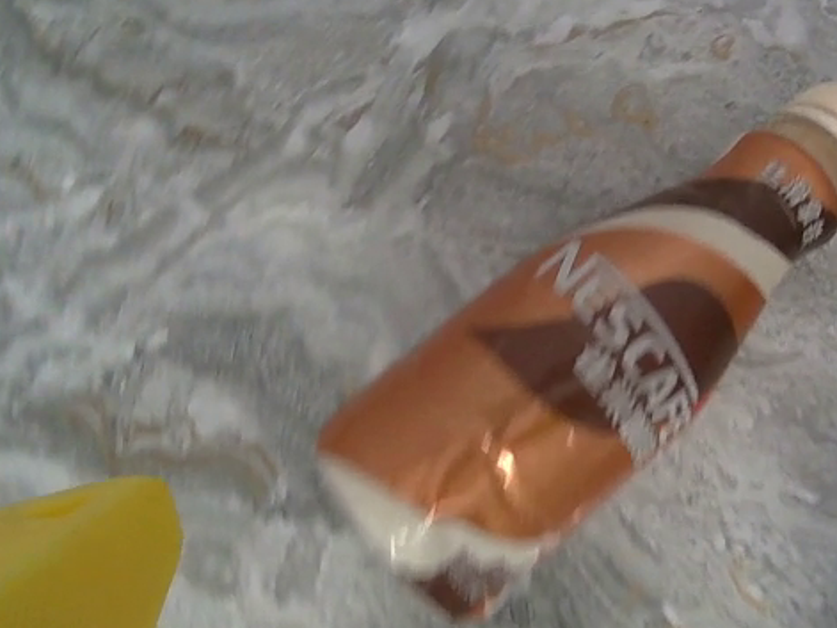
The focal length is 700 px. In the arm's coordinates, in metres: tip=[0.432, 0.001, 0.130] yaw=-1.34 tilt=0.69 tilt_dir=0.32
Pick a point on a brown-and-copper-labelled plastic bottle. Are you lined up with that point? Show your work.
Brown-and-copper-labelled plastic bottle: at (512, 422)
Going straight down, the gripper lands at: (538, 487)
Gap right in the image ≈ -0.005 m
Gap up in the image ≈ 0.014 m
Image right, in the arm's axes = (cos(yaw), sin(yaw)) = (cos(-1.34), sin(-1.34)) = (0.229, -0.973)
Image up, in the arm's axes = (-sin(yaw), cos(yaw)) = (0.973, 0.229)
Move = gap right · image right + gap up · image up = -0.005 · (0.229, -0.973) + 0.014 · (0.973, 0.229) = (0.012, 0.008) m
New position = tip + move = (0.432, 0.001) + (0.012, 0.008) = (0.444, 0.009) m
Length of the move = √(0.012² + 0.008²) = 0.014 m
Lined up (within 0.02 m)? 0.014 < 0.02, so yes
